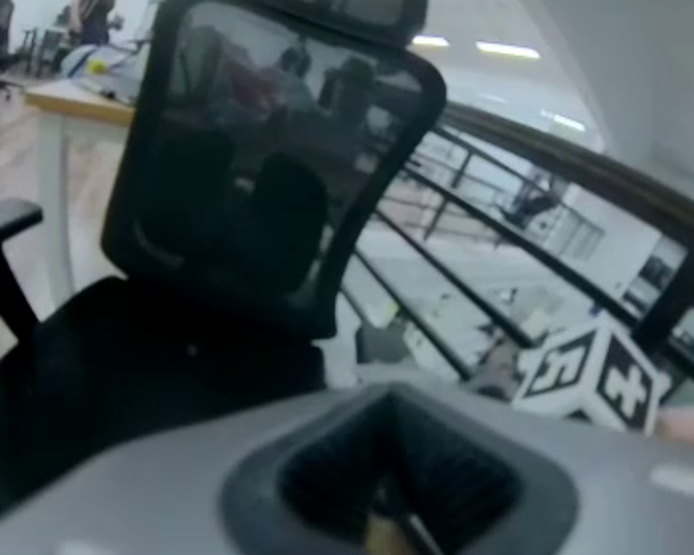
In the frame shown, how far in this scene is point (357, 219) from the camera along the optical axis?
19.18 inches

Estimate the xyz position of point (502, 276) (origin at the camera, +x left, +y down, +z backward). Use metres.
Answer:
(-1.778, 0.021, -3.149)

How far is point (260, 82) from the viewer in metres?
0.408

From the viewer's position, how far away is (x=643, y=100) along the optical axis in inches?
83.46

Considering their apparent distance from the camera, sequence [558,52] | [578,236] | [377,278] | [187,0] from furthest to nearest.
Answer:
[578,236], [558,52], [377,278], [187,0]

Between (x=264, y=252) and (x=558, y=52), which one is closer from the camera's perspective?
(x=264, y=252)

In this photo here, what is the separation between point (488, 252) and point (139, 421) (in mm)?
3254

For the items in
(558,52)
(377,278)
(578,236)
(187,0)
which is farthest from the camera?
(578,236)

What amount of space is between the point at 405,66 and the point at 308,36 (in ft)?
0.552

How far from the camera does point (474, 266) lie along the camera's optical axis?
2927 millimetres

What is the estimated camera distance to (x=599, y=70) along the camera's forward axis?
1.812 m

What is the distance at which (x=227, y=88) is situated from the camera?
407 mm

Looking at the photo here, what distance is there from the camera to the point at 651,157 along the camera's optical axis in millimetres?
3420

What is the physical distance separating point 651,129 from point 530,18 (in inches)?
127.79

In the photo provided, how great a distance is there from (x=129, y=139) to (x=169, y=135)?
7.3 cm

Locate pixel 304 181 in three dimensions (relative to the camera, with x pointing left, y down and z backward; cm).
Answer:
(7.1, -15.3, -46.2)

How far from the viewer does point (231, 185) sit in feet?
1.497

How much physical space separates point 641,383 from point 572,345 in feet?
0.165

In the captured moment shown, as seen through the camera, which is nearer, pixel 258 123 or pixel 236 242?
pixel 258 123

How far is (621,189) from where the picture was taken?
0.382m

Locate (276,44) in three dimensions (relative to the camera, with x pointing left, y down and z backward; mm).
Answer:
(123, -368, -390)

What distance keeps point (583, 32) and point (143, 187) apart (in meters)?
3.011

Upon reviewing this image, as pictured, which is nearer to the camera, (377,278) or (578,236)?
(377,278)
